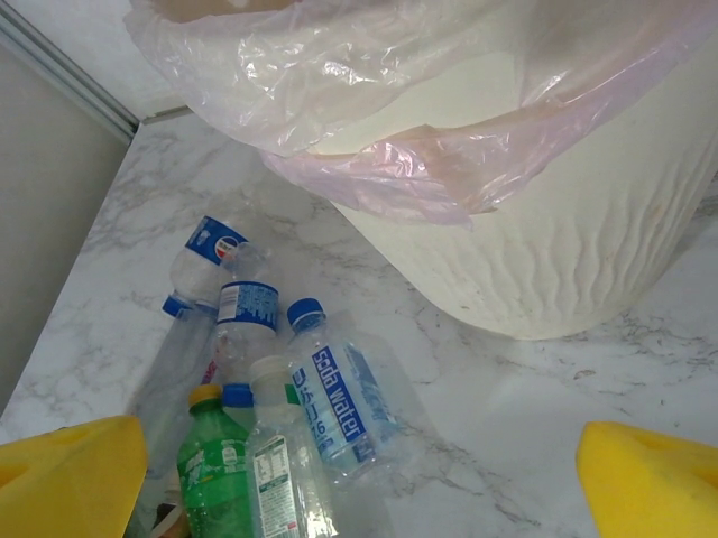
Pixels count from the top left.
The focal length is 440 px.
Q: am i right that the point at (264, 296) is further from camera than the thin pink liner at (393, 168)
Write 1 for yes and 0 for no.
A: 1
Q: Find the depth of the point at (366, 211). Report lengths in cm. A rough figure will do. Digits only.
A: 18
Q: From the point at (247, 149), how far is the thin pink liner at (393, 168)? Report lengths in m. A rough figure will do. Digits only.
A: 0.51
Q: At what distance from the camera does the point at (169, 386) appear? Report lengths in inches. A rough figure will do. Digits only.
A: 17
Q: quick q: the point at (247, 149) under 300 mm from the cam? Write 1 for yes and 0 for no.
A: 0
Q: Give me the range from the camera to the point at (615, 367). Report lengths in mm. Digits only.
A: 310
